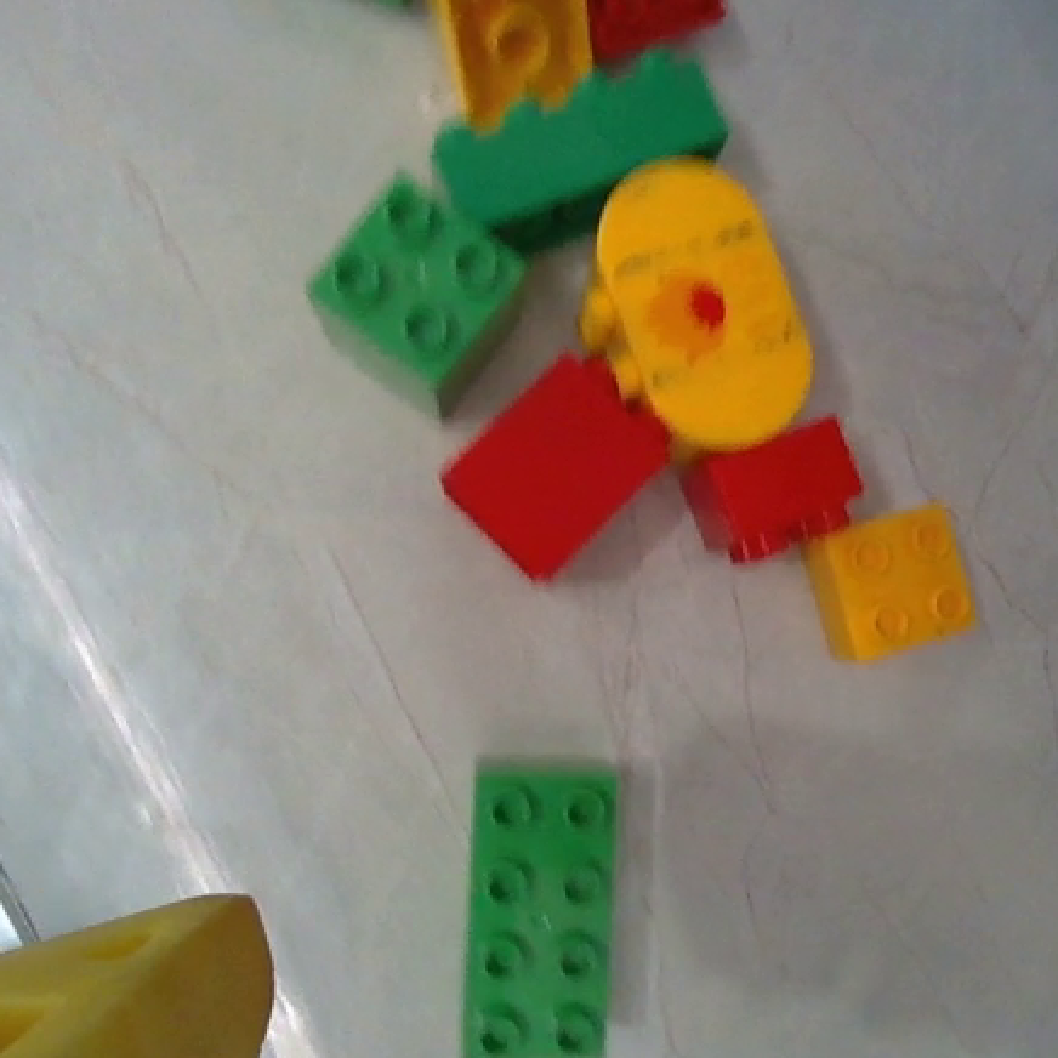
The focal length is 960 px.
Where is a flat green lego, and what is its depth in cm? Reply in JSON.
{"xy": [539, 911], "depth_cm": 20.7}
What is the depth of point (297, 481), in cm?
21.9
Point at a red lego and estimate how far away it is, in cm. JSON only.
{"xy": [549, 464], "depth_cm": 19.9}
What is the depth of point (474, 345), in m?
0.196
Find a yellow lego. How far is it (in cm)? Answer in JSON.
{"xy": [889, 586], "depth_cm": 22.4}
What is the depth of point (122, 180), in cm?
21.5
